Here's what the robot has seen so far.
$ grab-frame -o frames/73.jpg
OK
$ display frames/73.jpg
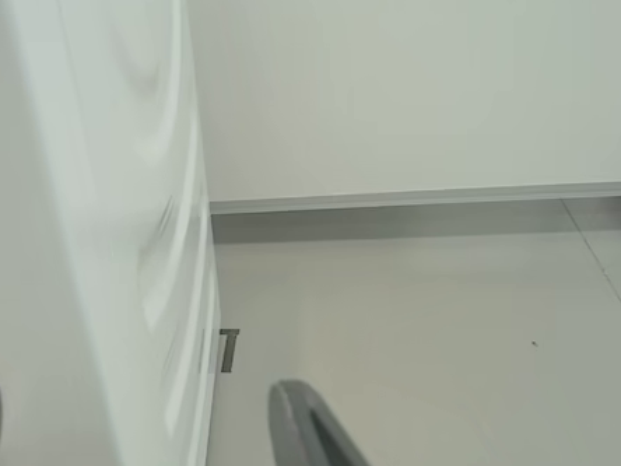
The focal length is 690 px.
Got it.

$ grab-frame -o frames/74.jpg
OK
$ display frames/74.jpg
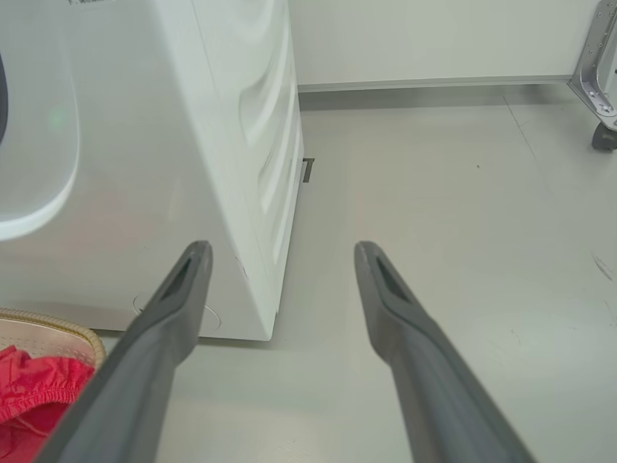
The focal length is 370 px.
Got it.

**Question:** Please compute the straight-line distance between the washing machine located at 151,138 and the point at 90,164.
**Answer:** 6.1 cm

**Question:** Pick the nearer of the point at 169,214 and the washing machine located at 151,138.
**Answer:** The washing machine located at 151,138

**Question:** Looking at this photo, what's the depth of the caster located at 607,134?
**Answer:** 69.7 cm

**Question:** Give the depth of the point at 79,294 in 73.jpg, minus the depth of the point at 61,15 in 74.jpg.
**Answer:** 8.5 cm

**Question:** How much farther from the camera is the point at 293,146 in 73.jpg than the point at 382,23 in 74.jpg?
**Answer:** 15.8 cm

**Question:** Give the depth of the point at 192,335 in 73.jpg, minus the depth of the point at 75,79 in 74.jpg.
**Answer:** 35.9 cm

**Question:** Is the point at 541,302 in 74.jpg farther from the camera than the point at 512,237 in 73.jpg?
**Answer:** No

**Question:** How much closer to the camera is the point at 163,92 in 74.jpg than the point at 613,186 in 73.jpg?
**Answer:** 72.8 cm

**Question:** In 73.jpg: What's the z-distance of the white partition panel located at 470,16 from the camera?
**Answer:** 84.4 cm

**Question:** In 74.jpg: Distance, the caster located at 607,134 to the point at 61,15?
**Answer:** 83.7 cm

